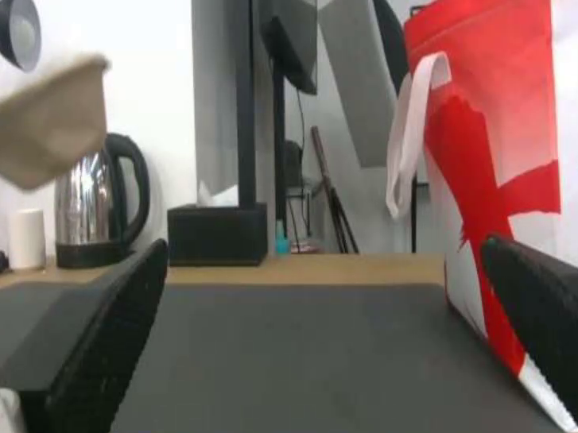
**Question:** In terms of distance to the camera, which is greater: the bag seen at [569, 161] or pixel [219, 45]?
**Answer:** Pixel [219, 45]

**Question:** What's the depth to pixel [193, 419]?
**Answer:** 13.1 in

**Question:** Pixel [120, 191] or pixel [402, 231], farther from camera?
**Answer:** Pixel [402, 231]

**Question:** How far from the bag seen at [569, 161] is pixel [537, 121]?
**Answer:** 1.3 in

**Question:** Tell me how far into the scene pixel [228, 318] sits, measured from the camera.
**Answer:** 21.8 in

